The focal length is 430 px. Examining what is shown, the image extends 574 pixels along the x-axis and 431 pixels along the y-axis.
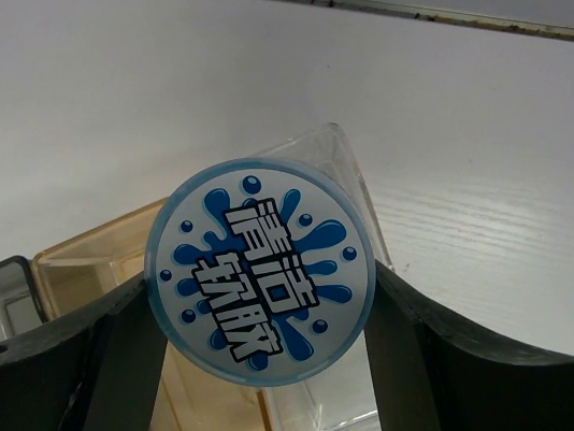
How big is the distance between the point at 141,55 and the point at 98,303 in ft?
0.712

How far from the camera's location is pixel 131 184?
0.266m

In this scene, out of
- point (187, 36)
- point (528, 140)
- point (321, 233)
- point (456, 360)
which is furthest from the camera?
point (187, 36)

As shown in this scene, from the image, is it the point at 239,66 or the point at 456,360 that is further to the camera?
the point at 239,66

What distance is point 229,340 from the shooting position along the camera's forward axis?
4.60 inches

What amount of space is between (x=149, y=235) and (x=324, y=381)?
0.560ft

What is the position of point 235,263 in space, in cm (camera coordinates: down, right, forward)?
(1.3, -1.4, 11.4)

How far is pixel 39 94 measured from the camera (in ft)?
0.907

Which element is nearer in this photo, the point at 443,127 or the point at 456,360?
the point at 456,360

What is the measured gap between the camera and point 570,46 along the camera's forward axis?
0.819 ft

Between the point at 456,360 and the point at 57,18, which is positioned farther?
the point at 57,18

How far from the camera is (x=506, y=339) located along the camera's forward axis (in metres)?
0.081

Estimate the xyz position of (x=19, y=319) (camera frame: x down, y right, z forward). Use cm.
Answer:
(6.7, -17.0, 26.6)

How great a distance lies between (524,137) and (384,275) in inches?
7.01

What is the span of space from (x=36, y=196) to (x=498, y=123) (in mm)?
291

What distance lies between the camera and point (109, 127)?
27.1 centimetres

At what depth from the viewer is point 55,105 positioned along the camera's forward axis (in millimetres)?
275

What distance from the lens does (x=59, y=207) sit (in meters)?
0.270

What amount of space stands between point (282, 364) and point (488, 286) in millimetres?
173

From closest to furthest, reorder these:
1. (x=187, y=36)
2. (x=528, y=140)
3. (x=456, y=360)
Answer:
(x=456, y=360), (x=528, y=140), (x=187, y=36)

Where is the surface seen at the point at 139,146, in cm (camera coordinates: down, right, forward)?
(-4.4, -9.4, 26.8)

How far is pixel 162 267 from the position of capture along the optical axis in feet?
0.381

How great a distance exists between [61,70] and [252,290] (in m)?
0.243
